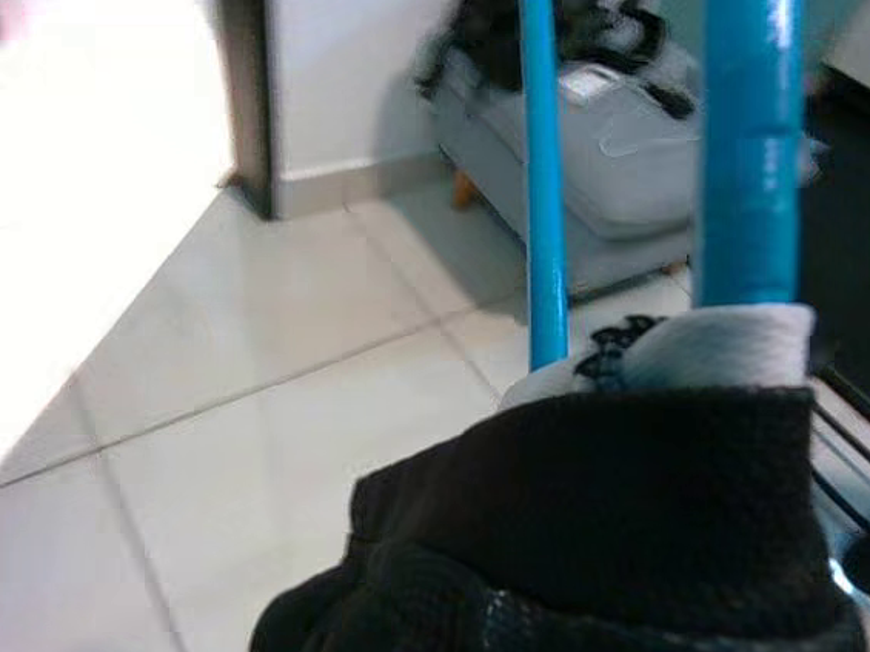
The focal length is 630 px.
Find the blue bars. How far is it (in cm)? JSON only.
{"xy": [753, 145], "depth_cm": 7.5}
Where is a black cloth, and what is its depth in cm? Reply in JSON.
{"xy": [613, 560], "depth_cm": 7.0}
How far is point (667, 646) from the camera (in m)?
0.064
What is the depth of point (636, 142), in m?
1.028
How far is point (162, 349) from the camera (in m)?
1.025
